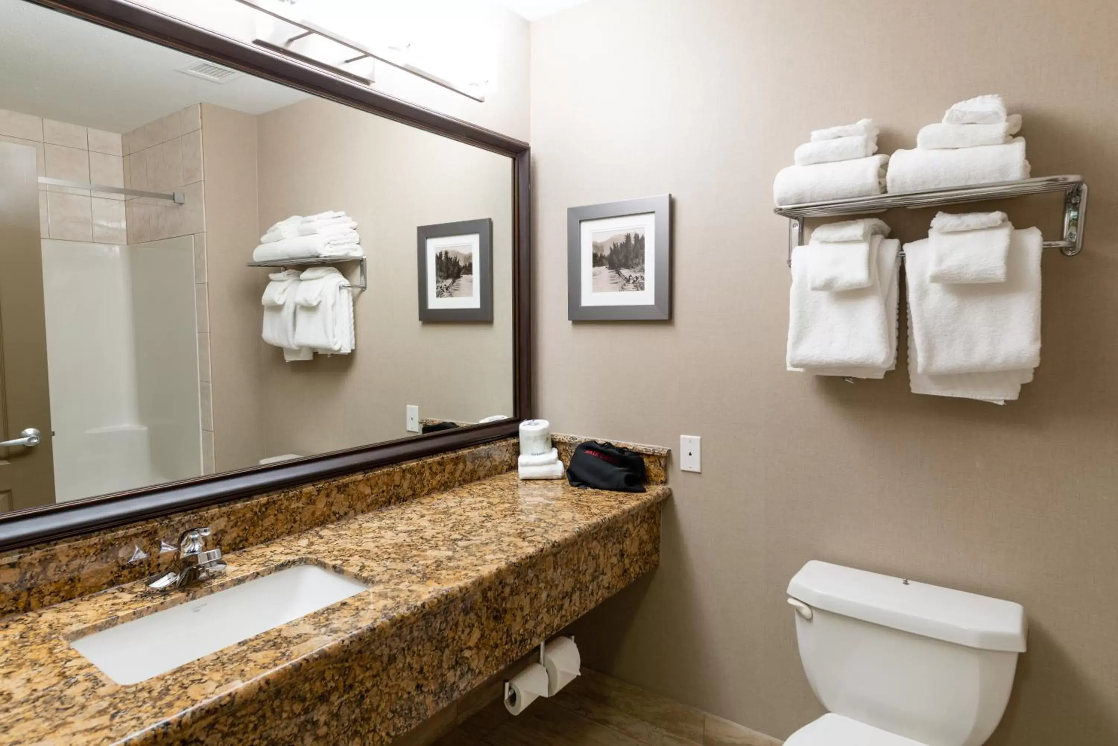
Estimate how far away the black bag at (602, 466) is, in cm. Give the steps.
Edges: (567, 467), (646, 479)
Physical span ≈ 25.8 cm
Span in pixels = √((646 − 567)² + (479 − 467)²) = 80 px
Focal length ≈ 640 px
Depth = focal length × physical span ÷ span in pixels = 640 × 25.8 ÷ 80 = 206.4 cm
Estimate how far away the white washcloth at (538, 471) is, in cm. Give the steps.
Edges: (517, 473), (565, 470)
Physical span ≈ 15.8 cm
Span in pixels = √((565 − 517)² + (473 − 470)²) = 48 px
Depth = focal length × physical span ÷ span in pixels = 640 × 15.8 ÷ 48 = 210.7 cm
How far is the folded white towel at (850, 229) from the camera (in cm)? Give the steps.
Edges: (811, 233), (890, 228)
Physical span ≈ 19.1 cm
Span in pixels = √((890 − 811)² + (233 − 228)²) = 79 px
Depth = focal length × physical span ÷ span in pixels = 640 × 19.1 ÷ 79 = 154.7 cm
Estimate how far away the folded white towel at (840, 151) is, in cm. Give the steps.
Edges: (794, 156), (876, 145)
Physical span ≈ 20.4 cm
Span in pixels = √((876 − 794)² + (156 − 145)²) = 83 px
Depth = focal length × physical span ÷ span in pixels = 640 × 20.4 ÷ 83 = 157.3 cm
